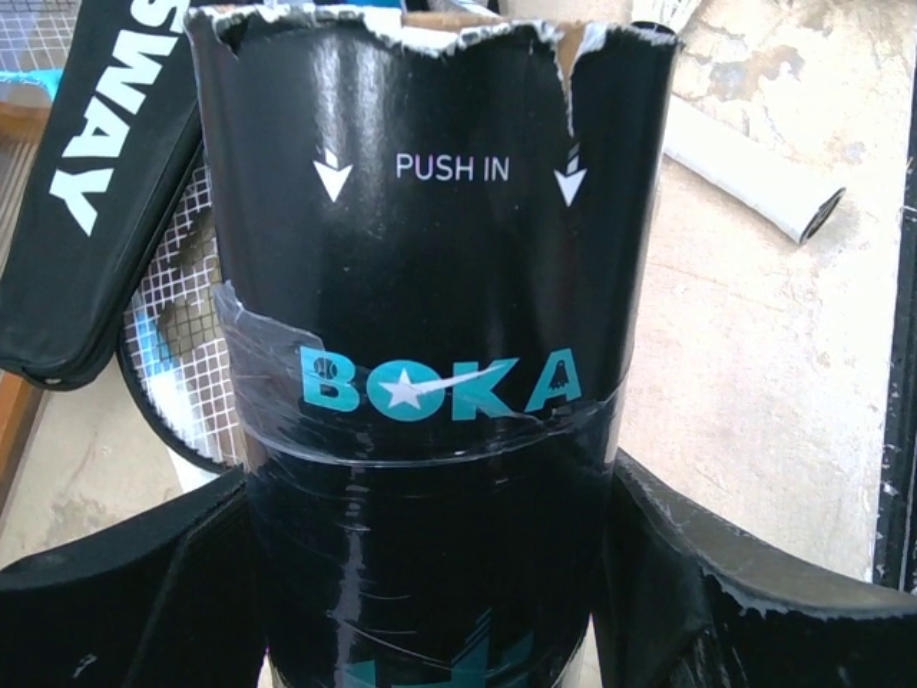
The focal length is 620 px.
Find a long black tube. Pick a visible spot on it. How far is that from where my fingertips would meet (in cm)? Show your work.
Where the fingertips would meet: pixel (452, 454), depth ≈ 14.8 cm
Long black tube: pixel (426, 273), depth ≈ 7.3 cm
Ahead = object depth - fingertip depth = 7.3 - 14.8 = -7.5 cm
Right of the fingertips ≈ 0.1 cm
Down from the fingertips ≈ -3.4 cm
Distance = √(ahead² + right² + down²) = √((-7.5)² + 0.1² + (-3.4)²) = 8.2 cm
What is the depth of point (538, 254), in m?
0.076
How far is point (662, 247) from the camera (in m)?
0.324
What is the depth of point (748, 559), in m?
0.081
